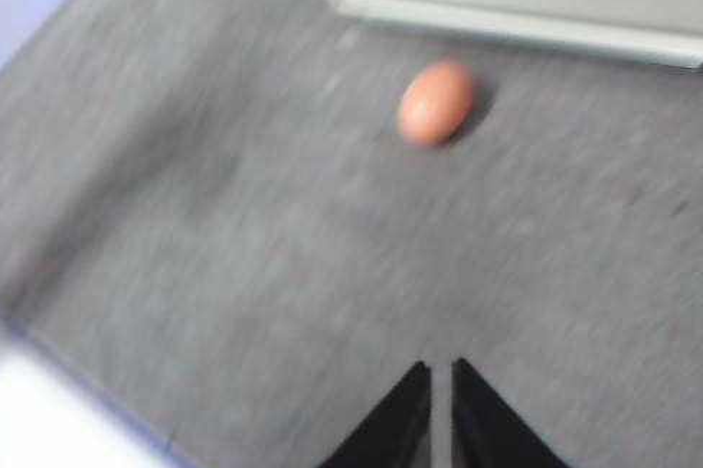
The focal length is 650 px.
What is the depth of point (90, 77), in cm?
66.3
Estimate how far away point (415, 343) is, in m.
0.370
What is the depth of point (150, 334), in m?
0.450
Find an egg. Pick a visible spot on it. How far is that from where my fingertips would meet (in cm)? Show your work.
Where the fingertips would meet: pixel (443, 379), depth ~ 12.3 cm
Egg: pixel (437, 100), depth ~ 41.8 cm
Ahead = object depth - fingertip depth = 41.8 - 12.3 = 29.5 cm
Right of the fingertips ~ -0.1 cm
Down from the fingertips ~ -11.0 cm
Total distance = sqrt(ahead**2 + right**2 + down**2) = sqrt(29.5**2 + (-0.1)**2 + (-11.0)**2) = 31.5 cm
